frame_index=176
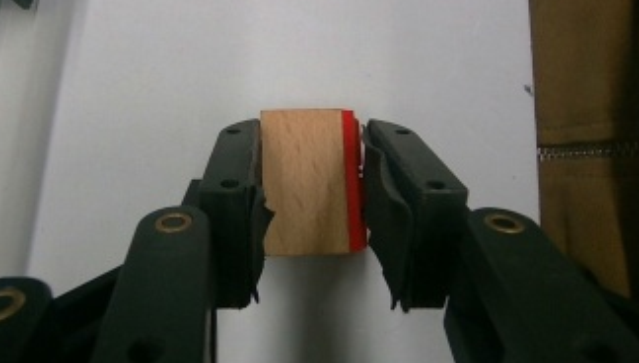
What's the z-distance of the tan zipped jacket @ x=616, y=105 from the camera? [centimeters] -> roughly 17.0 cm
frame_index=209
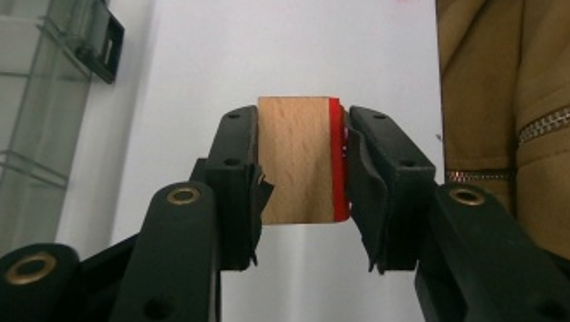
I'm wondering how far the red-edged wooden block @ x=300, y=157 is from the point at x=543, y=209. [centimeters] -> roughly 11.8 cm
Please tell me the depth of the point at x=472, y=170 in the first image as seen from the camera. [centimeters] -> roughly 12.1 cm
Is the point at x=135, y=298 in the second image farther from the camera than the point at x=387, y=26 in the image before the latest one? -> no
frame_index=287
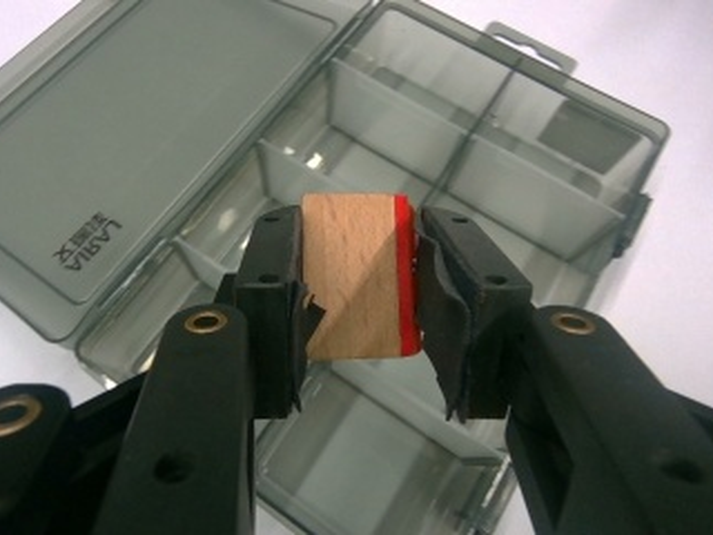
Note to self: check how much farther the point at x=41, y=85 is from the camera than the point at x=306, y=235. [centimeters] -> roughly 12.9 cm
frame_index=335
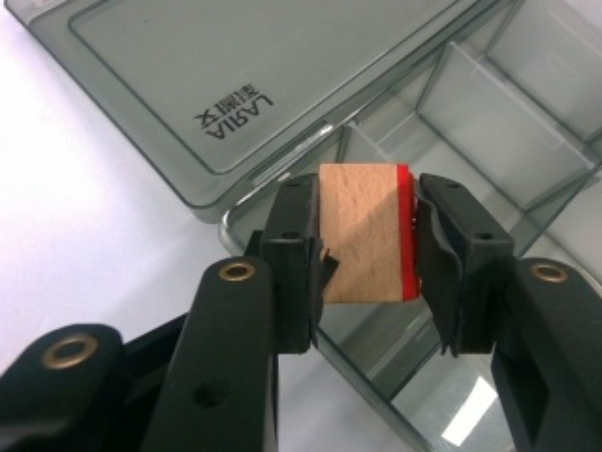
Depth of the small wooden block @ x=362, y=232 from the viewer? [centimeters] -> roughly 9.2 cm
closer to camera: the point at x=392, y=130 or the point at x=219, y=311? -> the point at x=219, y=311
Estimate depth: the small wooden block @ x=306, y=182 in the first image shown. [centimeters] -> roughly 9.2 cm
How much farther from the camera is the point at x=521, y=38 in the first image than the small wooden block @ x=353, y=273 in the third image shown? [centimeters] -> 4.1 cm
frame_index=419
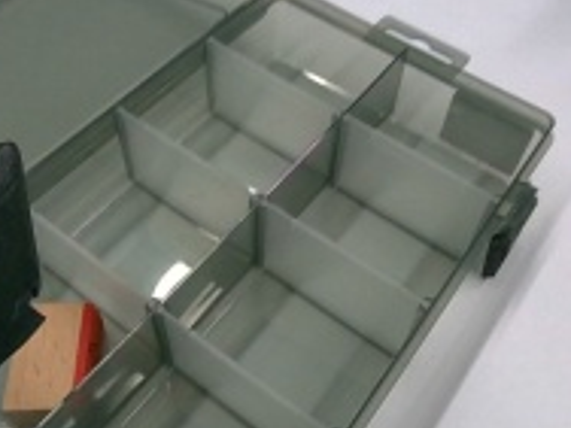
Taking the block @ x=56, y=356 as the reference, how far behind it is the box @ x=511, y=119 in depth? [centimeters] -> roughly 4.3 cm
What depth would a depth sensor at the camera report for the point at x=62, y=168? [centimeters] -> roughly 22.7 cm
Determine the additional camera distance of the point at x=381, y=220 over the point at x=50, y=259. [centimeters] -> roughly 3.4 cm
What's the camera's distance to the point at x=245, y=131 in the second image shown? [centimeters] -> roughly 8.6 cm
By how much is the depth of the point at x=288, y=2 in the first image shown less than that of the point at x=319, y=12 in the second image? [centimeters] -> 5.4 cm
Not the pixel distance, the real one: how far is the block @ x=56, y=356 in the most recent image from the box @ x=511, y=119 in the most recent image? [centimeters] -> roughly 18.1 cm
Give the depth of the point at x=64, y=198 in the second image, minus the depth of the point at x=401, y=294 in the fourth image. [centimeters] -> 5.8 cm
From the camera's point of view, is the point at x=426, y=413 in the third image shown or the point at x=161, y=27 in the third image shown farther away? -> the point at x=161, y=27 in the third image shown
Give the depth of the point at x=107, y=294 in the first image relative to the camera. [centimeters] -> roughly 6.8 cm
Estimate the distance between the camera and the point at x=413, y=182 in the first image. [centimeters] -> roughly 7.5 cm
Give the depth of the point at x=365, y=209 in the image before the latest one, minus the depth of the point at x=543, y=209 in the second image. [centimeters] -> -6.0 cm
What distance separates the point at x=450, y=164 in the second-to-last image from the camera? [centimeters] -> roughly 16.2 cm
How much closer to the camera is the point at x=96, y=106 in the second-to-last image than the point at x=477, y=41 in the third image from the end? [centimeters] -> 5.4 cm
